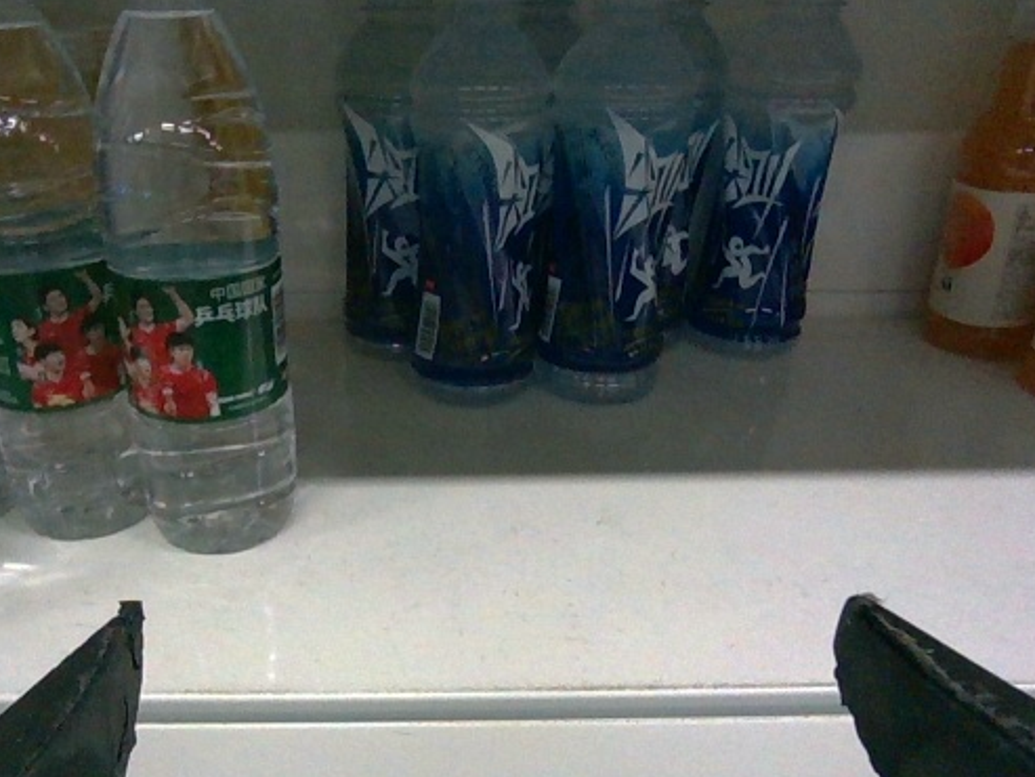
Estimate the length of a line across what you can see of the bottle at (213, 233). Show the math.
Actual size ≈ 5.8 cm
Edge pixels: (107, 245), (277, 226)
Apparent size = √((277 - 107)² + (245 - 226)²) = 171 px
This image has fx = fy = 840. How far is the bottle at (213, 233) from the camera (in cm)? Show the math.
Distance = focal length · actual size / apparent size = 840 · 5.8 / 171 = 28.5 cm
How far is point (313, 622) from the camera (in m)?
0.31
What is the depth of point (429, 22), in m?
0.43
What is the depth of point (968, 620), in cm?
30.7
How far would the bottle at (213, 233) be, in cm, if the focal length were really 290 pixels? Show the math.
Distance = focal length · actual size / apparent size = 290 · 5.8 / 171 = 9.8 cm
